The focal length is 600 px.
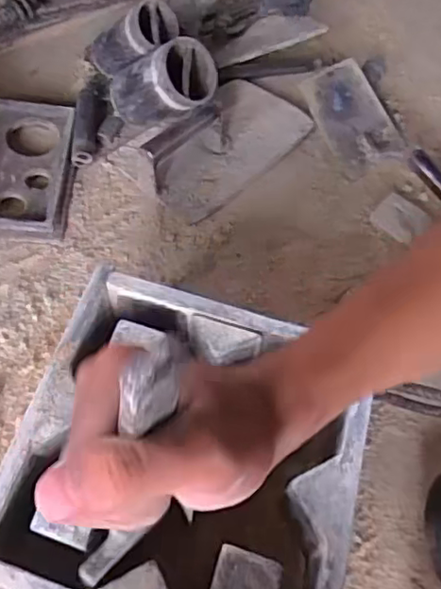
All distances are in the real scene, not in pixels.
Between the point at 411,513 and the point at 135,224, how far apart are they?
38.0 cm

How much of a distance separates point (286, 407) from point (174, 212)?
0.43m

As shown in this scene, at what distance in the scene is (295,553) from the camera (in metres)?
0.45

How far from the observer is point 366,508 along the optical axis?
0.54 m

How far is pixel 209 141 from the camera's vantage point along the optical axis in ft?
2.36

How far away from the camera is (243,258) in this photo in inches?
25.31

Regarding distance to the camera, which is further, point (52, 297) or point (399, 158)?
point (399, 158)

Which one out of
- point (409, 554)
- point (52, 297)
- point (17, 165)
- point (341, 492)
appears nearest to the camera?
point (341, 492)

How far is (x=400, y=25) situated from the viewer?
884mm

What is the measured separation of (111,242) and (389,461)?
342 millimetres

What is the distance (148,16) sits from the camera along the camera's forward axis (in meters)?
0.67

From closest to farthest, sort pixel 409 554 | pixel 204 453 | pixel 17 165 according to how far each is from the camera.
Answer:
pixel 204 453
pixel 409 554
pixel 17 165

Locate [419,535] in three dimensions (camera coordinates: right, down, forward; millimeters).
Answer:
(162, 196, 528)

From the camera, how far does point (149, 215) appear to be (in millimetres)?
661

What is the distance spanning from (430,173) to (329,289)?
0.632 feet

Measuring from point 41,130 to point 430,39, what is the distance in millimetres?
593

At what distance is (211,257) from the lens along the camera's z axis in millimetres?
639

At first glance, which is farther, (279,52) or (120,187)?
(279,52)

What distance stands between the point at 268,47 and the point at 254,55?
24 millimetres

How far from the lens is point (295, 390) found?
0.26m

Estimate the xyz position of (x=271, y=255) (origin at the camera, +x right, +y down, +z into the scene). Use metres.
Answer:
(0.054, -0.042, 0.648)

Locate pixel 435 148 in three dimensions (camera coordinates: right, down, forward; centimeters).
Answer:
(27.3, -18.6, 77.8)

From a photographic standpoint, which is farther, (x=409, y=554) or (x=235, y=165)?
(x=235, y=165)
